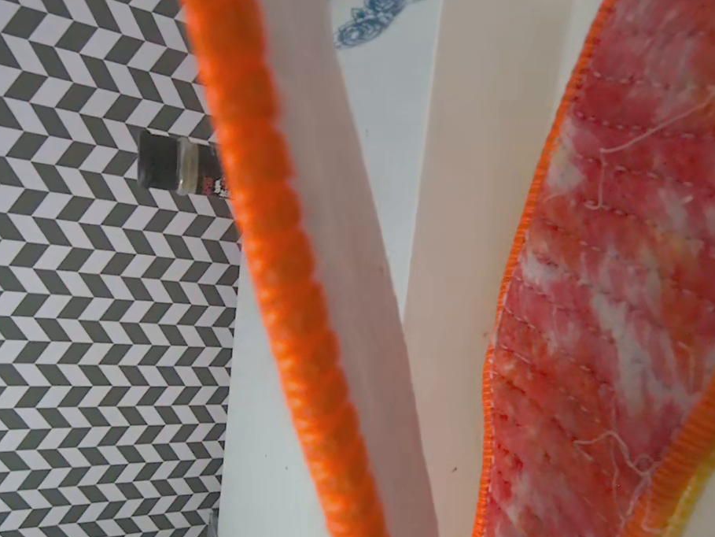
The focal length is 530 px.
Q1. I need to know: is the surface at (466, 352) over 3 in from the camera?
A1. yes

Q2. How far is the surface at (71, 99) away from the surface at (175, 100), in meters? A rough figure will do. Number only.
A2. 0.09

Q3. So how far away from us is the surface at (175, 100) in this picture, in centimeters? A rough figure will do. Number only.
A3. 57

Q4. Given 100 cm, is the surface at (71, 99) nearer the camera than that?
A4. yes

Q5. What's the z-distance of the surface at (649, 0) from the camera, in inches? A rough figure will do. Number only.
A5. 5

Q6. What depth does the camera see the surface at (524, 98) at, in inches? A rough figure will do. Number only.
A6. 6

